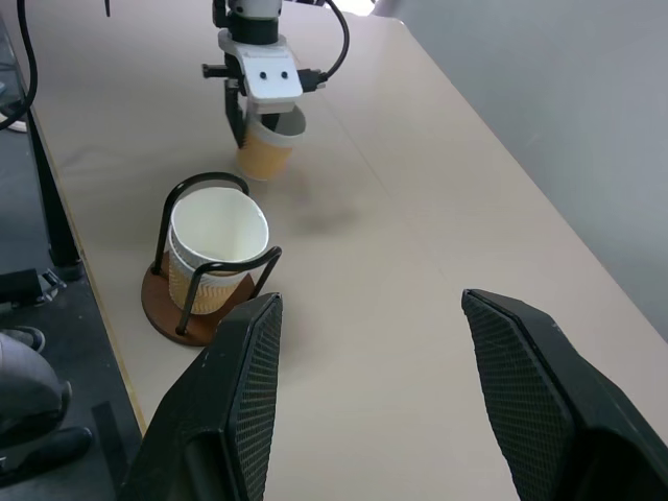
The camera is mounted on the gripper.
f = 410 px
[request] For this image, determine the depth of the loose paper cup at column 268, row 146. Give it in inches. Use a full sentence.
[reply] Measured from the camera, the loose paper cup at column 268, row 146 is 17.5 in away.
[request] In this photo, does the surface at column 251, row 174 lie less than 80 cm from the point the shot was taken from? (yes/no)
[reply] yes
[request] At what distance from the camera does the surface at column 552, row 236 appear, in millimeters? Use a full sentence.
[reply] Looking through the camera, the surface at column 552, row 236 is about 741 mm away.
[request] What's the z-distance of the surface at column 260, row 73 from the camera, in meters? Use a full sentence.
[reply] In this image, the depth of the surface at column 260, row 73 is roughly 0.348 m.
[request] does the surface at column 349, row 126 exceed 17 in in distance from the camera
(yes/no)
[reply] yes
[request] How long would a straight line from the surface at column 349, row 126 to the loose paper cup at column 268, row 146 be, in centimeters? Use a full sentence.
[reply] The surface at column 349, row 126 and the loose paper cup at column 268, row 146 sit about 23.9 cm from each other.
